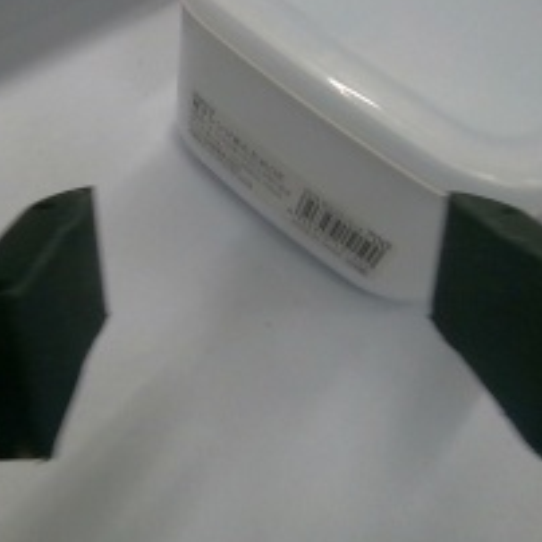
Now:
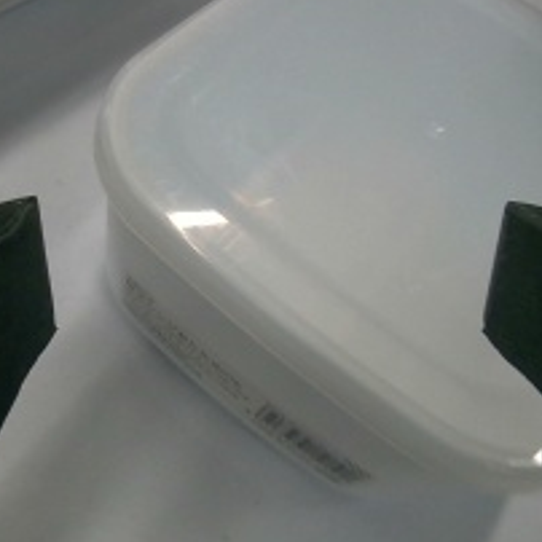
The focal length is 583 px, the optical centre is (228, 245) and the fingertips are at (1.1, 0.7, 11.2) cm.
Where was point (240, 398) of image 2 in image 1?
[282, 195]
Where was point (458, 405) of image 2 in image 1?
[477, 150]
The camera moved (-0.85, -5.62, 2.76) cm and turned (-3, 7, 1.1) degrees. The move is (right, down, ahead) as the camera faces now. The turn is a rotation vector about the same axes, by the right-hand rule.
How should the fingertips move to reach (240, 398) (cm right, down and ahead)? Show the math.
In image 1: (282, 195)
Lens distortion: small
Without the rotation = (282, 195) rotated by (3, -7, -1.1) degrees = (209, 164)
Shift in y = 164 - 398 = -234 px
Pixels from centre = 164 - 245 = -81 px
Depth = (focal length · move down - pixels from centre · move ahead) / shift = (583 · (-5.62) - (-81) · 2.76) / (-234) = (-3276.46 - (-223.56)) / (-234) = -3052.9 / (-234) = 13.0 cm
Right of the camera = (x - centre x) · depth / focal length = (240 - 228) · 13.0 / 583 = 0.3 cm
Down from the camera = (y - centre y) · depth / focal length = (398 - 245) · 13.0 / 583 = 3.4 cm
From the fingertips = (right, down, depth) - fingertips = (0.3, 3.4, 13.0) - (1.1, 0.7, 11.2) = (-0.8, 2.7, 1.8) cm
Would the fingertips close on that exact spot? no
